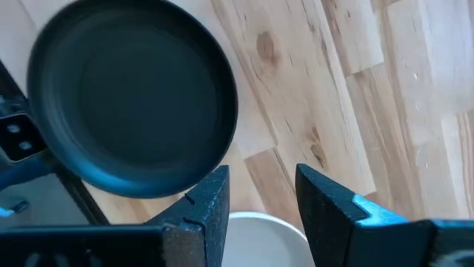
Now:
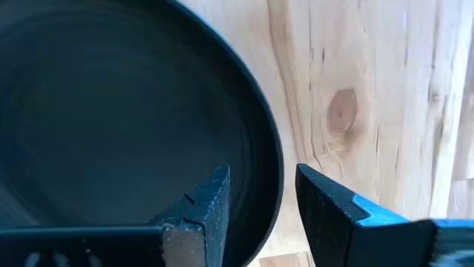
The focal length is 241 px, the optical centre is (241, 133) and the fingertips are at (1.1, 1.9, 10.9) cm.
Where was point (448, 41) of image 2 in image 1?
out of view
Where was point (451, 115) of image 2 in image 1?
[326, 36]
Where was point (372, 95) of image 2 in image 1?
[278, 33]
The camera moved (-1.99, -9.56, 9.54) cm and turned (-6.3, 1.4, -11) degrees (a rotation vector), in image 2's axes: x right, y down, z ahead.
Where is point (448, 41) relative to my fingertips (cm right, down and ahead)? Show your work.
In image 1: out of view, so can't triangulate
Depth ≈ 12.1 cm
Right of the camera = (x - centre x) * depth / focal length = (448 - 241) * 12.1 / 241 = 10.4 cm
Down from the camera = (y - centre y) * depth / focal length = (41 - 133) * 12.1 / 241 = -4.6 cm
From the fingertips = (right, down, depth) - fingertips = (10.4, -4.6, 12.1) - (1.1, 1.9, 10.9) = (9.3, -6.5, 1.2) cm
Between the fingers? no
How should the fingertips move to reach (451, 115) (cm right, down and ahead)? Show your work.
In image 1: (326, 36)
Lens distortion: small
Corrected for the turn = (326, 36) rotated by (6.3, -1.4, 11) degrees = (344, 24)
Disparity in x = 344 - 451 = -107 px
Pixels from centre = 344 - 241 = 103 px
Depth = (focal length * move right - pixels from centre * move ahead) / disparity = (241 * (-1.99) - 103 * 9.54) / (-107) = (-479.59 - 982.62) / (-107) = -1462.21 / (-107) = 13.7 cm
Right of the camera ≈ 12.1 cm
Down from the camera ≈ -1.1 cm
From the fingertips = (right, down, depth) - fingertips = (12.1, -1.1, 13.7) - (1.1, 1.9, 10.9) = (11.0, -3.0, 2.8) cm
Between the fingers? no
